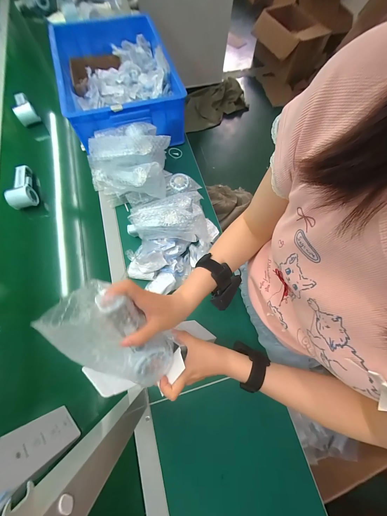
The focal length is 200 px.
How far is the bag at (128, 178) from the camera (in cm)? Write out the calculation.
Endpoints: (93, 186), (165, 179)
True span: about 20.8 cm
Span in the image = sqrt((165 - 93)^2 + (186 - 179)^2) = 72 px
Distance from the camera = focal length * true span / span in the image = 200 * 20.8 / 72 = 57.8 cm
